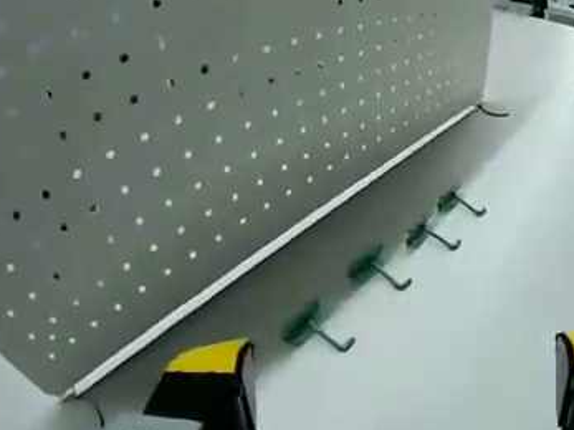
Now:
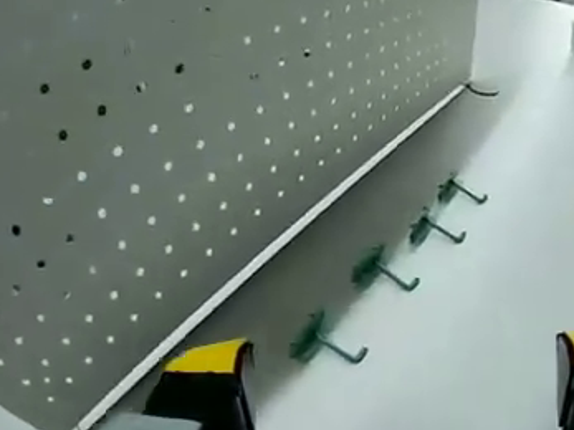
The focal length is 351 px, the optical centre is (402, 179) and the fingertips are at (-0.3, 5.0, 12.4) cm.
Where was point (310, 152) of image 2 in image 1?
[319, 157]
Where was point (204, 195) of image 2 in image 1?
[218, 186]
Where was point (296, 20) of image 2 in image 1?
[312, 35]
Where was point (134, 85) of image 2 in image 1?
[165, 80]
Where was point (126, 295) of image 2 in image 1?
[138, 267]
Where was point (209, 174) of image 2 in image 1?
[224, 166]
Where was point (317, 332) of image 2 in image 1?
[310, 320]
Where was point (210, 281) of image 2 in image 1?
[218, 265]
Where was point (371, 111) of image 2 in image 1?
[380, 123]
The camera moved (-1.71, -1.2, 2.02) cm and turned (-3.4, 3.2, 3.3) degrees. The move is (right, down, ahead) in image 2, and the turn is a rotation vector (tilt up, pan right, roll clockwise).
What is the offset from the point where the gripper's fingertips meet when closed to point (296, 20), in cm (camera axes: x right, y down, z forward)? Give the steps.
Same point in image 1: (312, 35)
Lens distortion: too large to triangulate
Depth: about 22.5 cm
Right of the camera: about -7.6 cm
Down from the camera: about -11.4 cm
Offset = (right, down, depth) - fingertips = (-7.6, -11.4, 22.5) - (-0.3, 5.0, 12.4) = (-7.3, -16.4, 10.1) cm
Would closing now pinch that exact spot? no
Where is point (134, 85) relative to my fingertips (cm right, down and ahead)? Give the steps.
Same point in image 1: (165, 80)
Lens distortion: too large to triangulate
Depth: about 14.0 cm
Right of the camera: about -14.2 cm
Down from the camera: about -5.0 cm
Offset = (right, down, depth) - fingertips = (-14.2, -5.0, 14.0) - (-0.3, 5.0, 12.4) = (-13.9, -10.0, 1.6) cm
Would closing now pinch that exact spot? no
